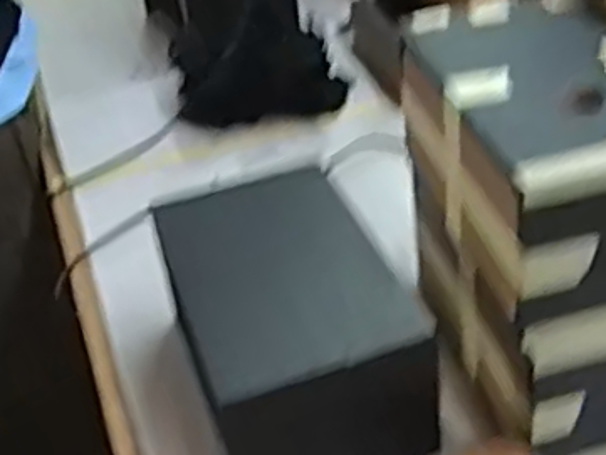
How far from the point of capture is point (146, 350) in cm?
73.7

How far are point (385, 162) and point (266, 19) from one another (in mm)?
211

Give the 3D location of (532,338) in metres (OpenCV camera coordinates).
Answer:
(0.128, 0.061, 0.519)

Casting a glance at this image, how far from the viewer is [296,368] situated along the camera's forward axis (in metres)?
0.539

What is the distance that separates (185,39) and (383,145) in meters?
0.253

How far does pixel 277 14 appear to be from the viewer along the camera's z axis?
0.967 meters

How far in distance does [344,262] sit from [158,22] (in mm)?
762

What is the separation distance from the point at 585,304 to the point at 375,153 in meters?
0.388

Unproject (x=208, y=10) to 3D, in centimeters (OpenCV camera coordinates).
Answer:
(-9.8, -22.5, 98.0)

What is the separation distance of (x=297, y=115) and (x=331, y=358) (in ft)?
1.608

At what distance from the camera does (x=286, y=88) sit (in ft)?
3.234

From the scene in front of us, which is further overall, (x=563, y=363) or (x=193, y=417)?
(x=193, y=417)

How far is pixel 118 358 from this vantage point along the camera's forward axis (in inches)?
29.49

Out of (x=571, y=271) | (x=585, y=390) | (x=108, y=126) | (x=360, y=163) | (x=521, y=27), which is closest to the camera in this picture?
(x=571, y=271)

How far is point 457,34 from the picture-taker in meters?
0.629

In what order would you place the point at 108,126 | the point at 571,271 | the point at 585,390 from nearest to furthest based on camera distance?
the point at 571,271, the point at 585,390, the point at 108,126

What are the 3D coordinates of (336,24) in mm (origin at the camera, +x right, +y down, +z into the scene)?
(40, -243, 1122)

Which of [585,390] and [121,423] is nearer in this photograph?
[585,390]

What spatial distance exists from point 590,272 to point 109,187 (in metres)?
0.522

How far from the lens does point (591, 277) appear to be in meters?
0.505

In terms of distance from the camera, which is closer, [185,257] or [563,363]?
[563,363]

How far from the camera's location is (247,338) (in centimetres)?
56.8

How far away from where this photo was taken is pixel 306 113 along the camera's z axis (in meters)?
0.991
